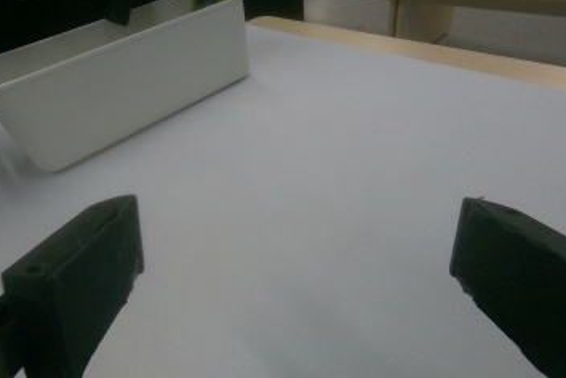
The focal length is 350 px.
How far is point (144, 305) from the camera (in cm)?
21.9
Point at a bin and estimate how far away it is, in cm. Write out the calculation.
Pixel: (109, 82)
Opposite edges: (1, 122), (246, 37)
Size in the image = sqrt((246 - 1)**2 + (122 - 37)**2) = 259 px
Physical size ~ 25.6 cm
Depth = focal length * physical size / size in the image = 350 * 25.6 / 259 = 34.6 cm
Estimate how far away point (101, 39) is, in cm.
40.8
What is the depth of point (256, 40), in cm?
52.6
